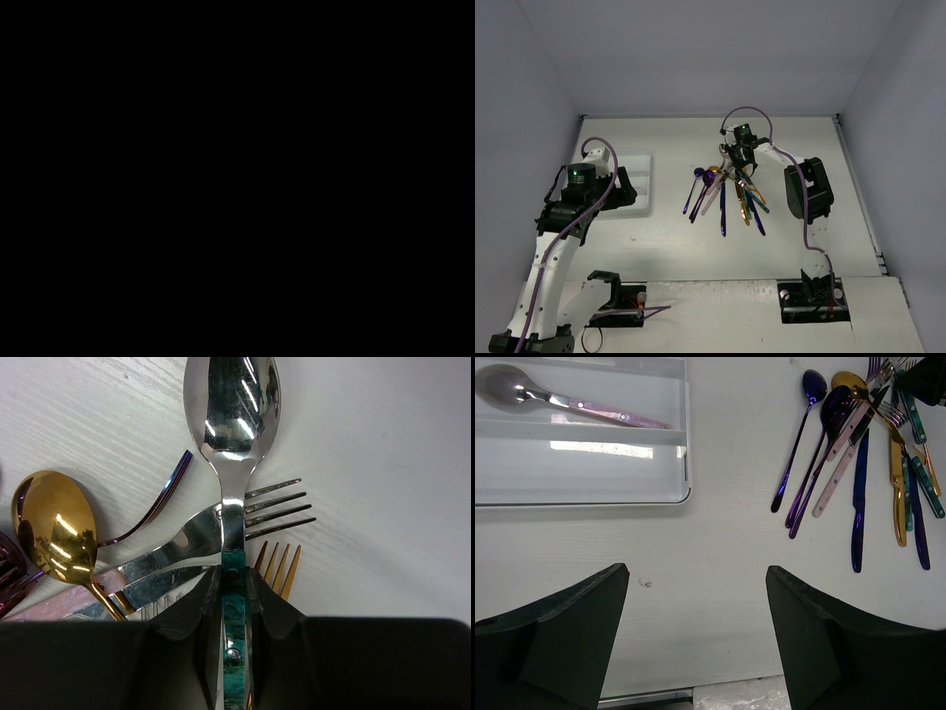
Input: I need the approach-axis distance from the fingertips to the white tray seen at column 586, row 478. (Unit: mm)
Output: 176 mm.
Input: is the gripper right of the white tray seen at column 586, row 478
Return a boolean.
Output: True
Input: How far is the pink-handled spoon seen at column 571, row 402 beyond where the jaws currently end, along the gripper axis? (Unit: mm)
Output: 231 mm.
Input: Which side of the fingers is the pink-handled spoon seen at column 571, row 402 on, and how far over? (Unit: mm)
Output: Left 145 mm.
